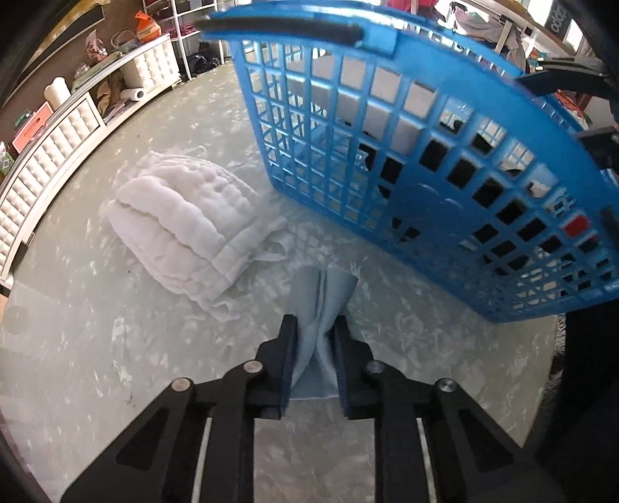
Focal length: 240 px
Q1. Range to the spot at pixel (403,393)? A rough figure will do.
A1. 6 centimeters

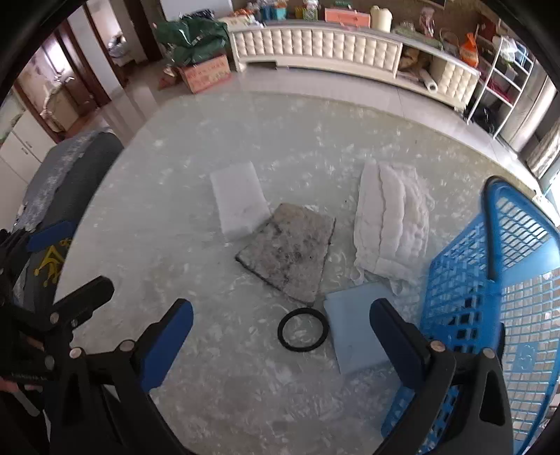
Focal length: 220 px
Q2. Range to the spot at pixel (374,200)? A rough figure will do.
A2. 22 centimeters

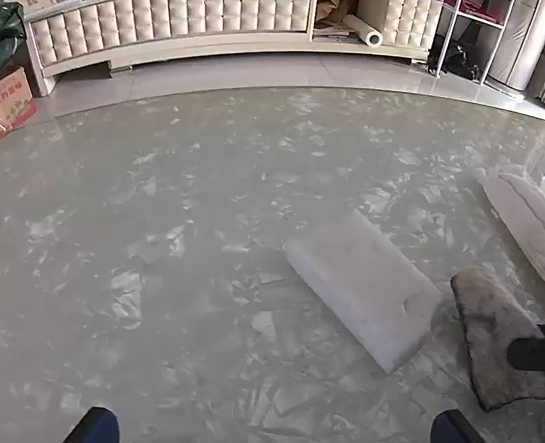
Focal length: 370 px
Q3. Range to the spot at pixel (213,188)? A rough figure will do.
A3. 26 centimeters

